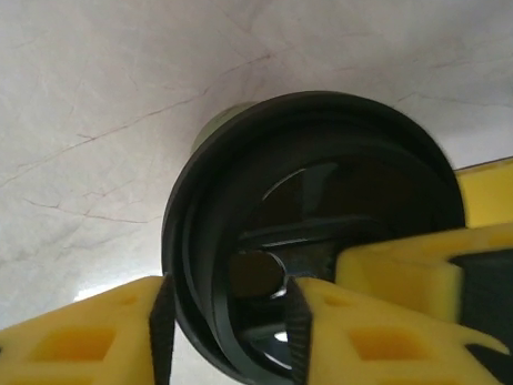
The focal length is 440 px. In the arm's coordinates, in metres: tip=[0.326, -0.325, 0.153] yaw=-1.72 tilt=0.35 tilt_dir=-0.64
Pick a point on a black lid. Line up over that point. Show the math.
Black lid: at (324, 189)
Where the gripper would land: (222, 275)
Error right in the image ≈ 0.026 m
Error up in the image ≈ 0.019 m
Image right, in the arm's axes = (cos(yaw), sin(yaw)) = (cos(-1.72), sin(-1.72)) = (-0.149, -0.989)
Image up, in the arm's axes = (-sin(yaw), cos(yaw)) = (0.989, -0.149)
Move = error right · image right + error up · image up = 0.026 · (-0.149, -0.989) + 0.019 · (0.989, -0.149) = (0.015, -0.029) m
New position = tip + move = (0.326, -0.325) + (0.015, -0.029) = (0.341, -0.354) m
Distance to move = √(0.015² + (-0.029)²) = 0.033 m
Lined up before the move (within 0.02 m)? 0.033 ≥ 0.02, so no
